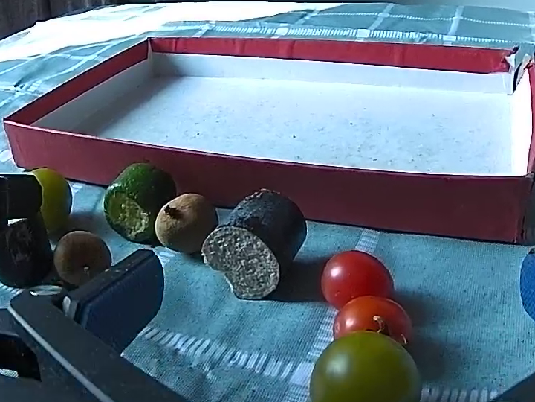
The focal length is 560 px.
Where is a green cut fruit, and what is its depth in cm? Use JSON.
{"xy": [137, 199], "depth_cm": 25.3}
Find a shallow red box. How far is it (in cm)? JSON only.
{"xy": [348, 202], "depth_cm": 25.5}
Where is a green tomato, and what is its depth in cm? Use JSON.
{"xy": [364, 374], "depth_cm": 14.5}
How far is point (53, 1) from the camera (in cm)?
97.8
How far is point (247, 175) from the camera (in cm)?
26.1
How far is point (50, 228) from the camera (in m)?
0.255
